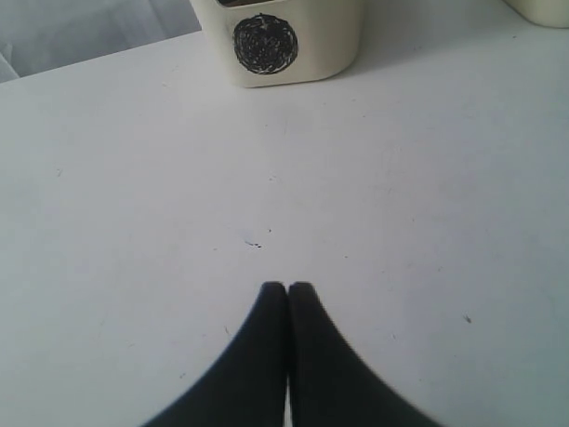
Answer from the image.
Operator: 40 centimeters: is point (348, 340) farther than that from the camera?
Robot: no
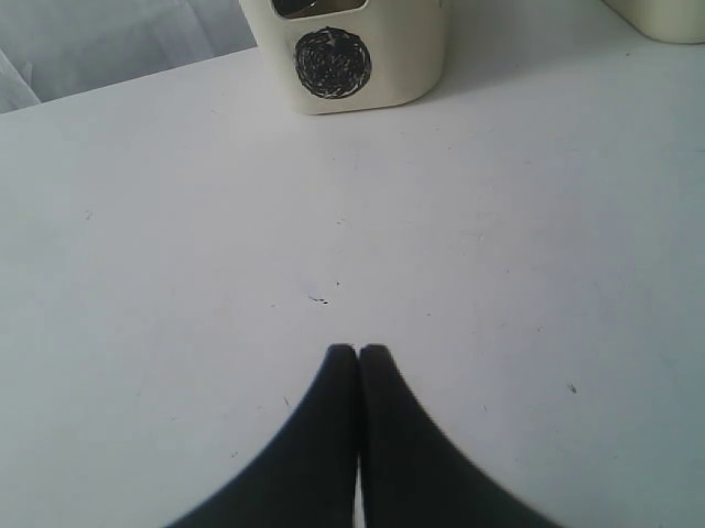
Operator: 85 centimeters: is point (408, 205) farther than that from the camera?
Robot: no
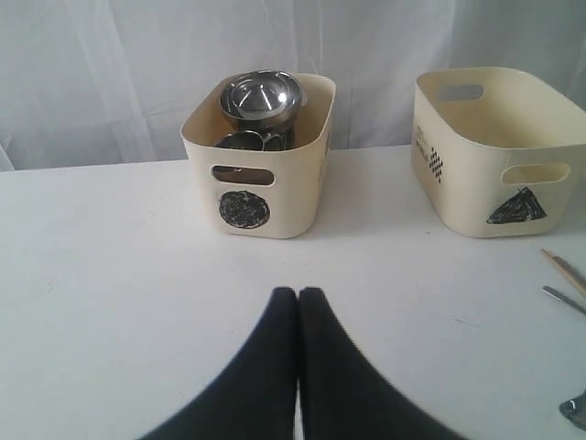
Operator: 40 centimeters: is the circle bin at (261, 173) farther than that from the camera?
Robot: yes
